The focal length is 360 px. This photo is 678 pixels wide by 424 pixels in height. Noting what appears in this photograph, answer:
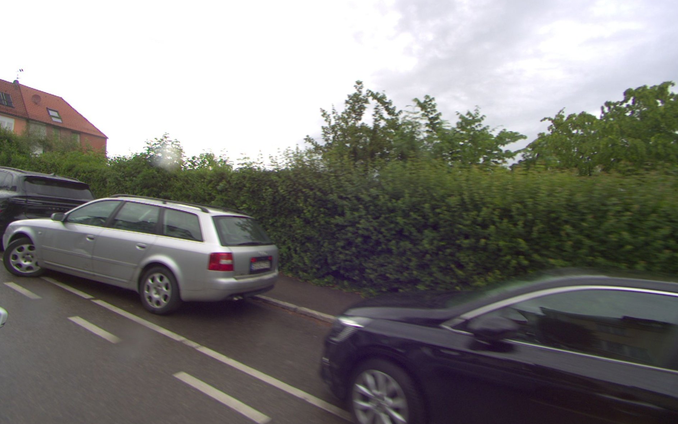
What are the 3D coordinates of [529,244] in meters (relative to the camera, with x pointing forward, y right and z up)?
(5.69, 3.06, -0.50)

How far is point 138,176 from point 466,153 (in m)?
9.73

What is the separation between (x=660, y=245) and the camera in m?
4.65

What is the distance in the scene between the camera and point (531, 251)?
5.67 meters

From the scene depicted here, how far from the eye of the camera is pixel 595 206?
5.35m

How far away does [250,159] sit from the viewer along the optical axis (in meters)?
9.30

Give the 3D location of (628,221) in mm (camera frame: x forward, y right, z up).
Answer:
(4907, 4013, -125)

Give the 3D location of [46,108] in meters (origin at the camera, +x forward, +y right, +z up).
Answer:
(47.58, -38.59, 13.09)

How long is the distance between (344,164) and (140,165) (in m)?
6.90

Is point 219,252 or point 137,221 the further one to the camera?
point 137,221

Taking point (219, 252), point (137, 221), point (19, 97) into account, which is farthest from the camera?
point (19, 97)

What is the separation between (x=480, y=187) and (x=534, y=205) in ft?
2.88

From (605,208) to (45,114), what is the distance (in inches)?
2381

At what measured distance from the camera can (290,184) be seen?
8.23 metres

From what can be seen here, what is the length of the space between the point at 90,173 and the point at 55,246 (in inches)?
388

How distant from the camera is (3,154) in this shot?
19214mm

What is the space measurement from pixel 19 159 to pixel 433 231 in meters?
20.0

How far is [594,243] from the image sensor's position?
202 inches

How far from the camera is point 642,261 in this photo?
4.91 metres

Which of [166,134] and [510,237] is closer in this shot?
[510,237]

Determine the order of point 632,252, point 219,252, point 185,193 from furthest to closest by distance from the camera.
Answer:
1. point 185,193
2. point 632,252
3. point 219,252

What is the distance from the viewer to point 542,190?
5765 millimetres

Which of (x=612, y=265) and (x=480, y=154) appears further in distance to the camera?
(x=480, y=154)
